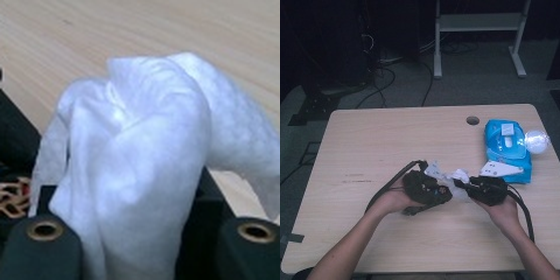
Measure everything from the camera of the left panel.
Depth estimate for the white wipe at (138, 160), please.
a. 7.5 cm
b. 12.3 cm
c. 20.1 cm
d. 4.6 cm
a
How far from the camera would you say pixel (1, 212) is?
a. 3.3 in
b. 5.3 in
b
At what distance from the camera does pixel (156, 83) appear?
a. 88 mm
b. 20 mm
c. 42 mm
a
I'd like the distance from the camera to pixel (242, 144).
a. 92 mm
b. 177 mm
a
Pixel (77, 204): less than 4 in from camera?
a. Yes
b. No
a
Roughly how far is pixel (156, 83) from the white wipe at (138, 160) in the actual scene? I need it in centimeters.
2.0 cm
